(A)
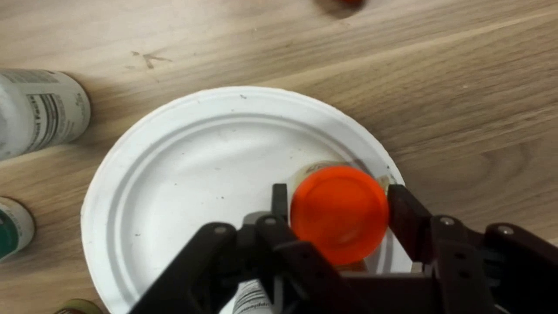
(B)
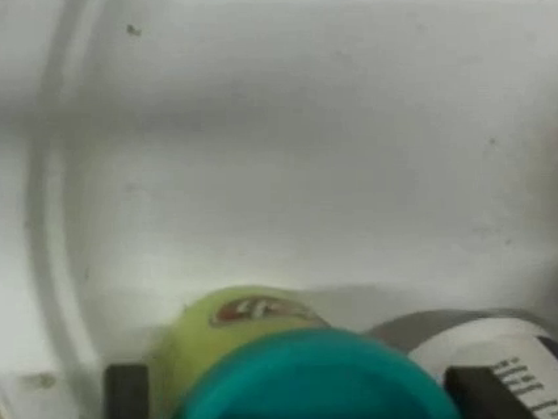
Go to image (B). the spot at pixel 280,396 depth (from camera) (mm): 153
